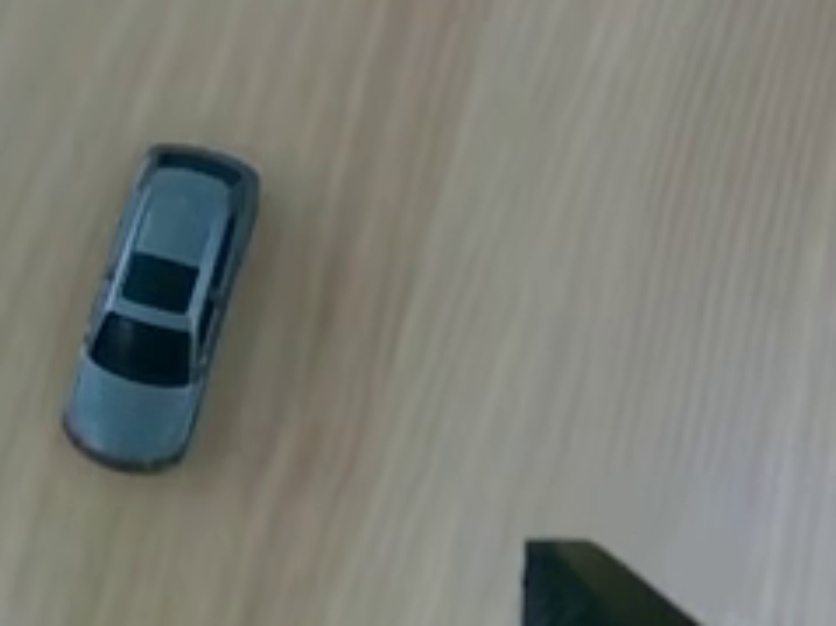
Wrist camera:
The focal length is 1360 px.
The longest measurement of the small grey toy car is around 6.7cm.
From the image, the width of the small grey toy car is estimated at 2.4cm.
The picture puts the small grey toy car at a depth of 27.6cm.
